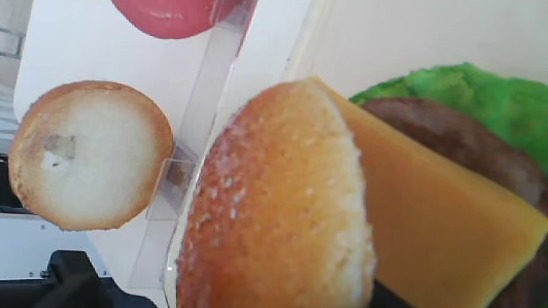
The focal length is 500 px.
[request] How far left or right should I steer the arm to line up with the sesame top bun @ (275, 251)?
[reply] Just about 1.1 centimetres to the right.
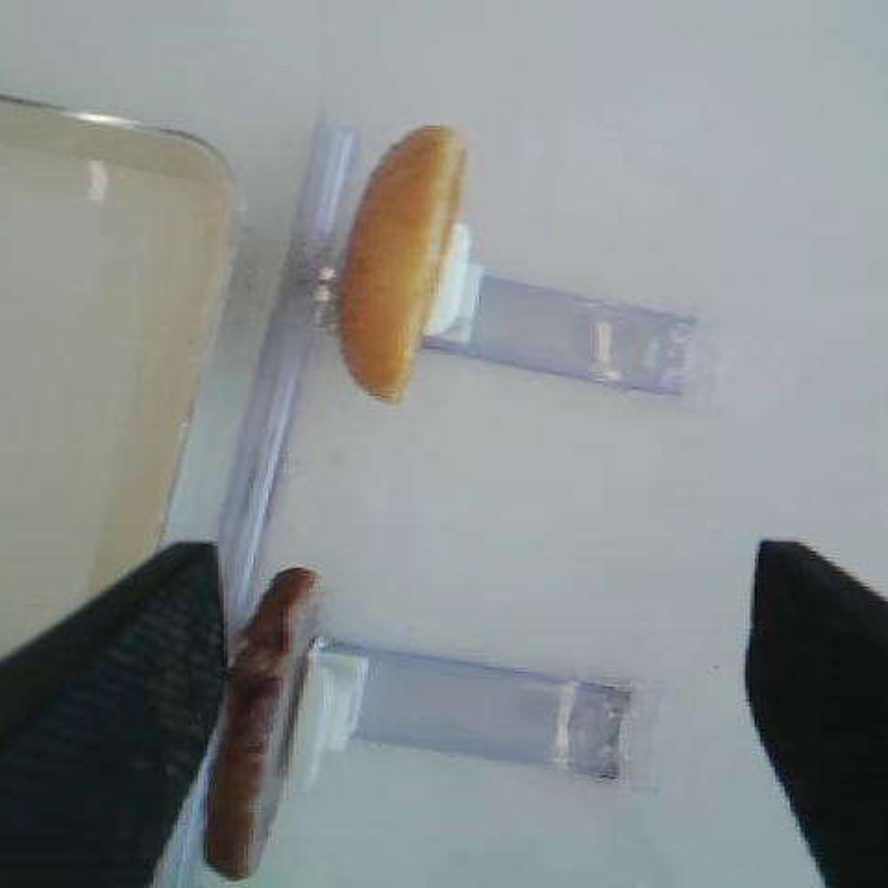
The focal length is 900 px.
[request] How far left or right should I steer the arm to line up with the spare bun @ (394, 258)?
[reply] Just about 2.6 centimetres to the left.
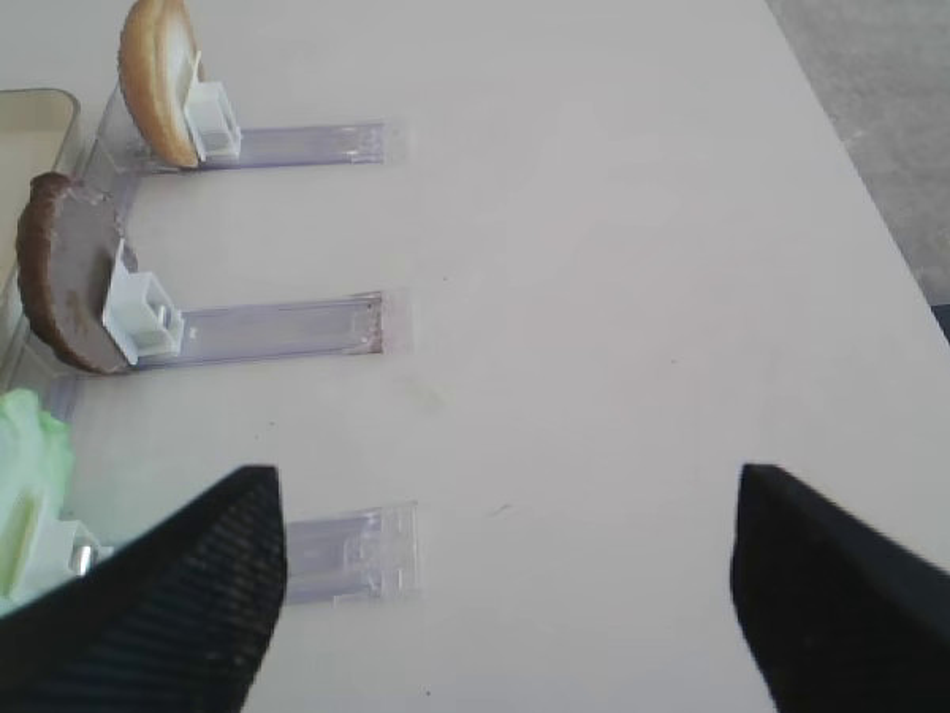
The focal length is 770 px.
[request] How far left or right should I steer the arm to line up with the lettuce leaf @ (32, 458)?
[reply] Just about 17.9 centimetres to the left.
